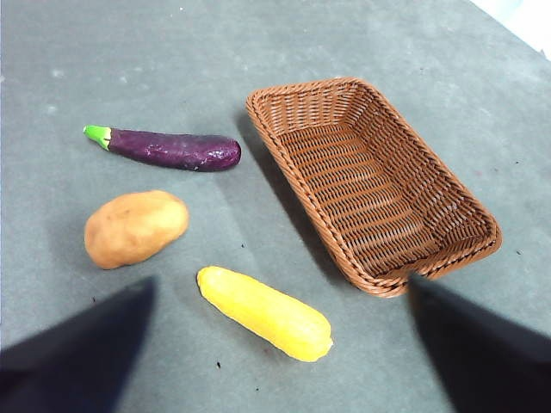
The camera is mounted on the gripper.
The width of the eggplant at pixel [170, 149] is 0.038 m.
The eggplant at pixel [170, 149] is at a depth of 0.441 m.
